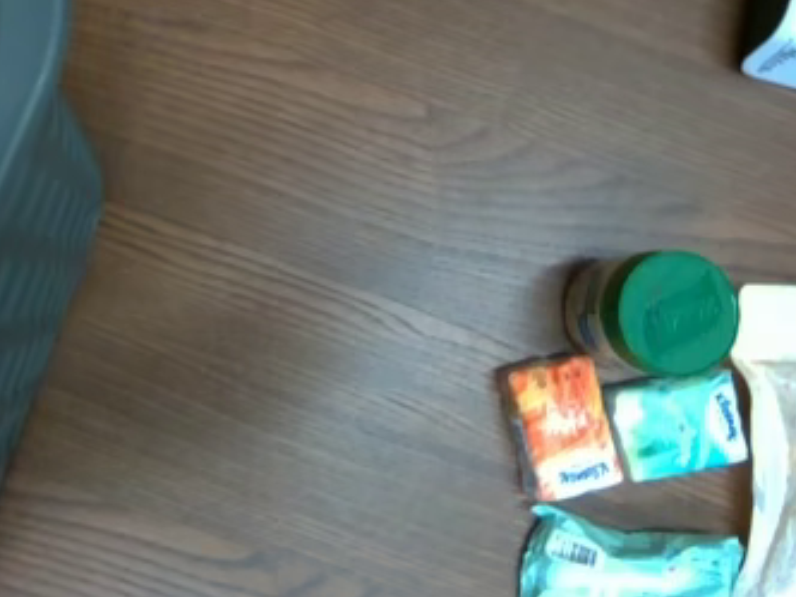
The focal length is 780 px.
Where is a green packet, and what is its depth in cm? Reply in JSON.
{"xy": [677, 425], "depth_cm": 44.7}
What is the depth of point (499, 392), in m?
0.47
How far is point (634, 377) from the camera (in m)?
0.48
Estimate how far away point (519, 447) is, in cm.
45.7
